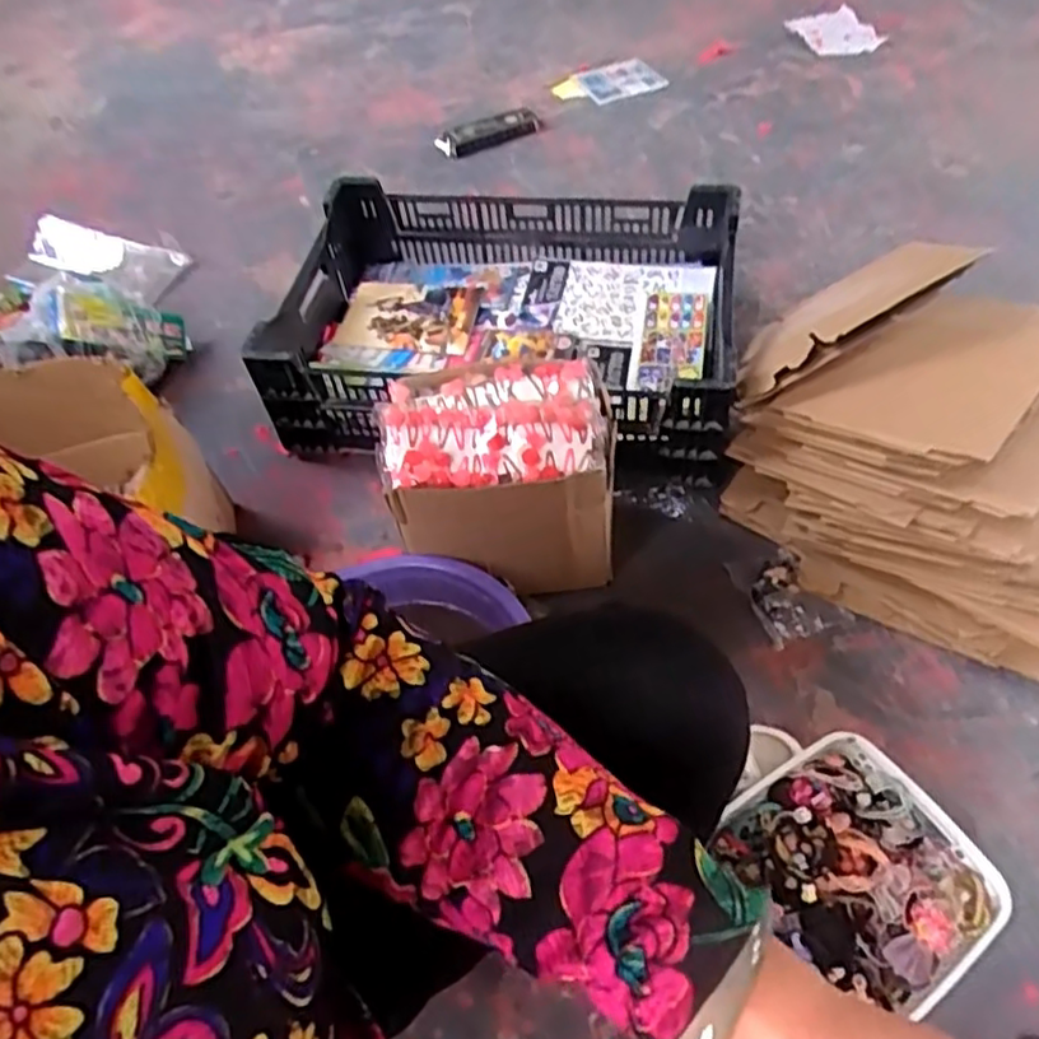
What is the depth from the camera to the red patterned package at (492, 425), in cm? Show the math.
Edge pixels: (379, 444), (607, 423)
True size across the view ≈ 23.7 cm
Apparent size = √((607 - 379)² + (444 - 423)²) = 229 px
Focal length ≈ 790 px
Depth = focal length × true size / apparent size = 790 × 23.7 / 229 = 81.8 cm
